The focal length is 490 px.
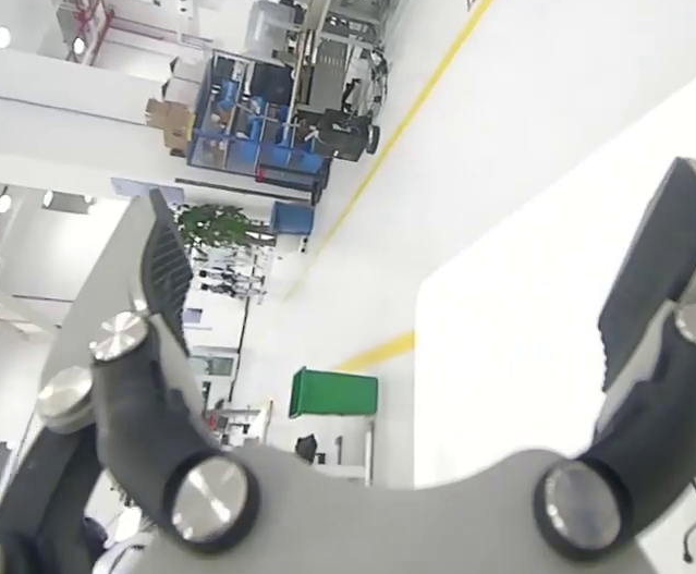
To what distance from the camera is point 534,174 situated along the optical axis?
1676 mm

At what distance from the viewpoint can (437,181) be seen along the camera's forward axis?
2.529 metres

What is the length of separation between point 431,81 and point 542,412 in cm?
264.2

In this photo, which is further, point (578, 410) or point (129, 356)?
point (578, 410)

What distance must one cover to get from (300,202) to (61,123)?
2.483 meters

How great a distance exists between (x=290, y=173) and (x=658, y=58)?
4.378 meters

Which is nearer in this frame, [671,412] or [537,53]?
[671,412]

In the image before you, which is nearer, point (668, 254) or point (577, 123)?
point (668, 254)

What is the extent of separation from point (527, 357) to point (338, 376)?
2.484 metres

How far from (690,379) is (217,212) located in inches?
232.82

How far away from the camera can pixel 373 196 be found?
366.7 centimetres

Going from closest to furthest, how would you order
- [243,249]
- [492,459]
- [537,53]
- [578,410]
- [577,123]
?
[578,410], [492,459], [577,123], [537,53], [243,249]

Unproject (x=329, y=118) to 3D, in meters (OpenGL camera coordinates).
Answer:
(-0.154, 1.460, -3.983)

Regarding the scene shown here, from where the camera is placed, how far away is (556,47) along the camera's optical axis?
1.573m

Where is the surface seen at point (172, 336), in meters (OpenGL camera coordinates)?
(-0.030, -0.007, -0.094)

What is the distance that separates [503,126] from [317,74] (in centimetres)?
276.0

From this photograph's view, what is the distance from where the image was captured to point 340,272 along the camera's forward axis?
4.222 meters

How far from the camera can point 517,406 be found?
21.07 inches

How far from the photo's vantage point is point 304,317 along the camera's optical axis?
526.3cm

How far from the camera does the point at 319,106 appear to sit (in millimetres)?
4172

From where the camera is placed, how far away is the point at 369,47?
384.6 cm

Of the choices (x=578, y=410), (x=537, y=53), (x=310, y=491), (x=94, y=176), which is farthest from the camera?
(x=94, y=176)

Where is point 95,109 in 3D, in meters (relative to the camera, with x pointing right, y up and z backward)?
(-2.572, 1.851, -4.942)
